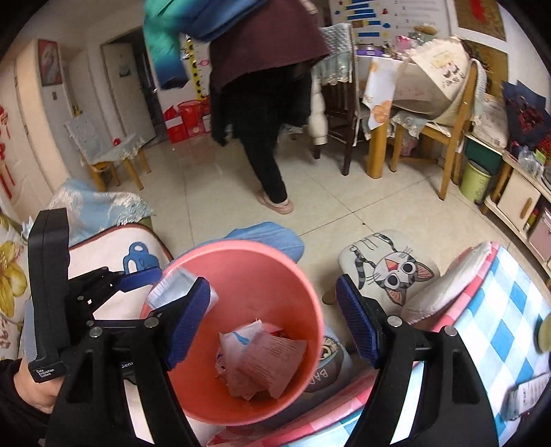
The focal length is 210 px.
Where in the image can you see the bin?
(276, 272)

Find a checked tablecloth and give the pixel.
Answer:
(499,330)

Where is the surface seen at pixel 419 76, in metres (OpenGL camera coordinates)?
(0.751, 0.755, -0.674)

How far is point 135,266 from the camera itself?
449 mm

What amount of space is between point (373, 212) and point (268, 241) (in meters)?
0.858

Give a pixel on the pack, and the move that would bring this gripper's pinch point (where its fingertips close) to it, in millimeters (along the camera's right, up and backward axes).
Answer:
(172,292), offset (-118, -44, -90)

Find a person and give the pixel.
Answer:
(265, 103)

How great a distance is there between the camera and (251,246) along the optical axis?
26.6 cm

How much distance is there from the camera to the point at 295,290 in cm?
24.2

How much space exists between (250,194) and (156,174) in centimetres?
113.5

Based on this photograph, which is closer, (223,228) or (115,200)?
(115,200)

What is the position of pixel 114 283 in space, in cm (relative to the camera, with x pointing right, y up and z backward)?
(-16.0, -6.0, -16.5)

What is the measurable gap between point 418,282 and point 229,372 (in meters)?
0.474

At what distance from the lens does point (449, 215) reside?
91.3 cm

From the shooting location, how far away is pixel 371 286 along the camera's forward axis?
0.450 metres

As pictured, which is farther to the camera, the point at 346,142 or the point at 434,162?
the point at 434,162

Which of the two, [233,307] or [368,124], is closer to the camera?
[233,307]

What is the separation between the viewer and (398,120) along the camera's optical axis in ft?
3.316

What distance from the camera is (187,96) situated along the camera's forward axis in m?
2.351

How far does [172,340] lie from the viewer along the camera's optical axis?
6.4 centimetres

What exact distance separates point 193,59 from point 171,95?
58.8 centimetres
